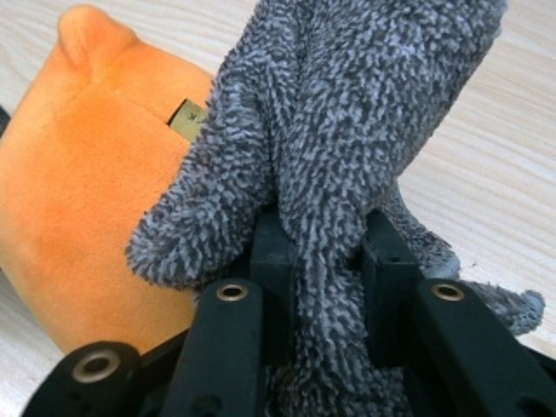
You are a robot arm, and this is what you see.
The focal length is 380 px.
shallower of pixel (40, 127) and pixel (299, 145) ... Pixel (299, 145).
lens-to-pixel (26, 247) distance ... 12.3cm.
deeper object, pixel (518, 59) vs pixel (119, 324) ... Pixel (518, 59).
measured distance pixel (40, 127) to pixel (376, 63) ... 9.6cm.
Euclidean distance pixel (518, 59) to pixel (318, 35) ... 27.0cm.
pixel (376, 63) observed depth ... 8.1cm.
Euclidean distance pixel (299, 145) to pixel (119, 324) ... 6.6cm.
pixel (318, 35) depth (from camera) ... 9.2cm.
